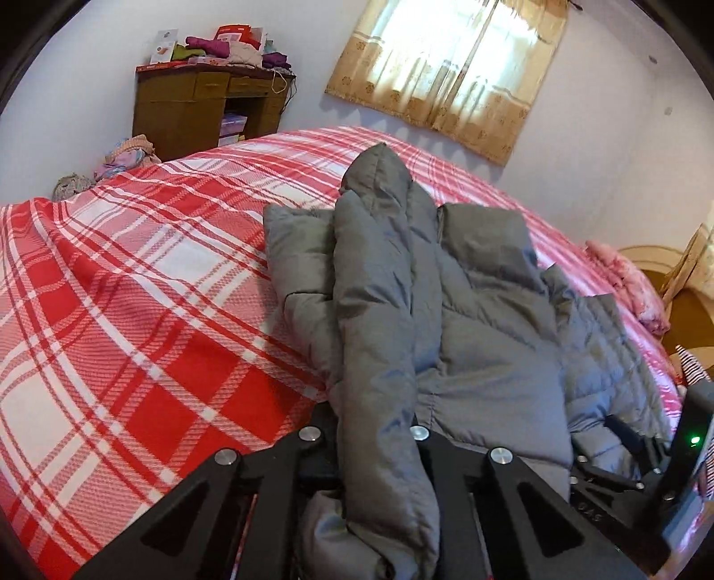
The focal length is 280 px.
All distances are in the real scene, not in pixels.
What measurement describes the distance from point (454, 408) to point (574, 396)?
138 mm

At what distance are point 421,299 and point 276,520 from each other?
0.406 ft

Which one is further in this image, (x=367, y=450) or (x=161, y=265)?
(x=161, y=265)

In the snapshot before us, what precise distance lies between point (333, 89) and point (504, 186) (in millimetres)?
1515

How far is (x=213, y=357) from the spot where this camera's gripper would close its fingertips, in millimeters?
79

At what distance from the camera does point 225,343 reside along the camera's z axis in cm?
14.0

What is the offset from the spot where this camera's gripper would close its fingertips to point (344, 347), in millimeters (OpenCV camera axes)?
(-6, -20, -27)

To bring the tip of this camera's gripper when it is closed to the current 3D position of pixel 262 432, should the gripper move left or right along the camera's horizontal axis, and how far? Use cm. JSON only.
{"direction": "left", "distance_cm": 4.6}

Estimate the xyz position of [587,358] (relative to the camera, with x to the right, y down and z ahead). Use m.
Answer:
(0.228, 0.051, 0.202)

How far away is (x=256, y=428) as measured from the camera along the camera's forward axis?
0.382ft

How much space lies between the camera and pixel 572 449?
0.450ft

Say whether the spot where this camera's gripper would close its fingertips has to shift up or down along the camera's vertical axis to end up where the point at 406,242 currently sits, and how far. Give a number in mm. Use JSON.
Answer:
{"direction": "up", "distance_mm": 73}

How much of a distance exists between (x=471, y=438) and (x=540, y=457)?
0.158 ft

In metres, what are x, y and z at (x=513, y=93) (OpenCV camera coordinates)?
(1.112, -1.539, 1.293)

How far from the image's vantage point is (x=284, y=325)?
0.163 m

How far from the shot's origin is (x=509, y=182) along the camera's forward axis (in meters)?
1.753

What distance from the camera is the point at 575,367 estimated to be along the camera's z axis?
0.180 m

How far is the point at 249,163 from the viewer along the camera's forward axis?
0.330m

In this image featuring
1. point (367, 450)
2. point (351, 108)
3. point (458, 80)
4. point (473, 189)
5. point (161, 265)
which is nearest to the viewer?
point (367, 450)

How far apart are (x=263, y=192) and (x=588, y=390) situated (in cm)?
37.9

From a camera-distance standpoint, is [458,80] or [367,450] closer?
[367,450]

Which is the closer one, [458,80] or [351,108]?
[458,80]

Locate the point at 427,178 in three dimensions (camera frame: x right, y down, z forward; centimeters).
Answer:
(17.5, -33.3, 64.1)

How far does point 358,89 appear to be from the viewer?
5.150 ft

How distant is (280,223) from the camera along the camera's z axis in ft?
0.557

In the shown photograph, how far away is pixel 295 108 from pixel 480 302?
235.8 cm

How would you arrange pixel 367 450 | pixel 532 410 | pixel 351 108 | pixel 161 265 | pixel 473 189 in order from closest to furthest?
pixel 367 450 < pixel 532 410 < pixel 161 265 < pixel 473 189 < pixel 351 108
